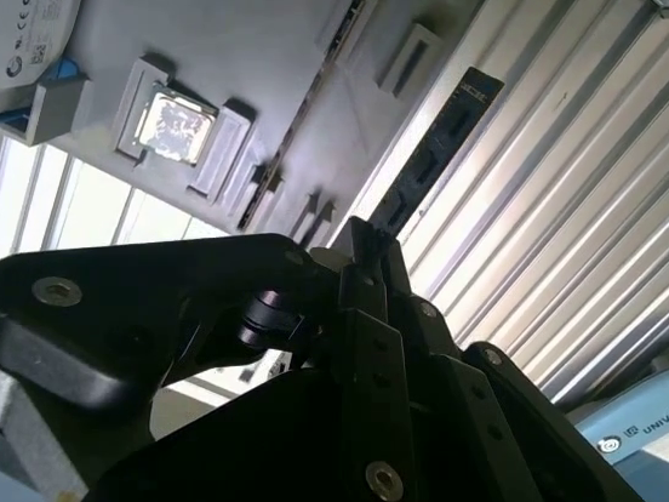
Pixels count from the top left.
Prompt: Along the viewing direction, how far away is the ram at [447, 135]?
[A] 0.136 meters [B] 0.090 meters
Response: A

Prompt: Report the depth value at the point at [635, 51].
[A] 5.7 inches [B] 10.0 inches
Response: B

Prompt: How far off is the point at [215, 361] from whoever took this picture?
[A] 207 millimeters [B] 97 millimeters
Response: B

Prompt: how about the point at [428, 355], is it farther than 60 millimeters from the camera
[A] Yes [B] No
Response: A

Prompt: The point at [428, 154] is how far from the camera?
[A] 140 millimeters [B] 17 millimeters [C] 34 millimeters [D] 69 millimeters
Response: A

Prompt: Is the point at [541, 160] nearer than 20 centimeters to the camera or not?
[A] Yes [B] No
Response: B

